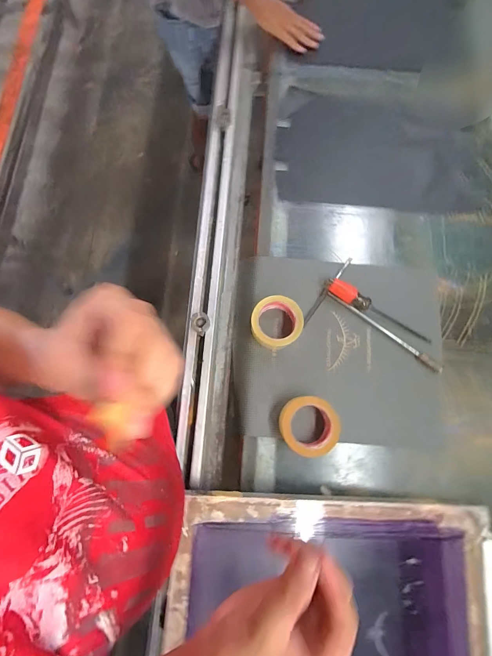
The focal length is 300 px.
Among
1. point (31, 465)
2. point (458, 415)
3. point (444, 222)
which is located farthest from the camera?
point (444, 222)

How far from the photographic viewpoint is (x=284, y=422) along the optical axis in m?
0.574

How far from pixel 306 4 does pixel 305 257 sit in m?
0.714

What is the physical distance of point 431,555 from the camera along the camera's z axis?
0.510m

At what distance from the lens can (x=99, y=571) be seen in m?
0.259

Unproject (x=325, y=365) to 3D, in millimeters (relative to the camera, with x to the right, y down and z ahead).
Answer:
(167, 80, 629)

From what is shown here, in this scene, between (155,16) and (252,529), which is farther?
(155,16)

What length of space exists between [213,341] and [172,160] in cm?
140.9

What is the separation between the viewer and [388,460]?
0.576 m

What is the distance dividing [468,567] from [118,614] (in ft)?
1.854

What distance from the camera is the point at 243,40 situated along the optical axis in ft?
2.474

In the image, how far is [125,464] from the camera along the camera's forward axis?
13.00 inches

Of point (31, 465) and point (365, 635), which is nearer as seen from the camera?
point (31, 465)

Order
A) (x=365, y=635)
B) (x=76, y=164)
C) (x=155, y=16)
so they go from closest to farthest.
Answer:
(x=365, y=635) < (x=155, y=16) < (x=76, y=164)

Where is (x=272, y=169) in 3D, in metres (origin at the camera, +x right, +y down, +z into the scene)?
(0.063, -0.382, 0.720)

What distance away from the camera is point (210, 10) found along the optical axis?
2.484ft

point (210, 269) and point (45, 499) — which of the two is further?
point (210, 269)

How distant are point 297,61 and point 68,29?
173.1 cm

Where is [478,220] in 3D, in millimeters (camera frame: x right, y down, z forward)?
(526, -243, 676)

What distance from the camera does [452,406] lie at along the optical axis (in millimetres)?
585

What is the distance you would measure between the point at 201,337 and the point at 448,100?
2.774 ft

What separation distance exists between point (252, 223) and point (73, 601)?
1497 mm

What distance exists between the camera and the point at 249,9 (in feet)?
2.383
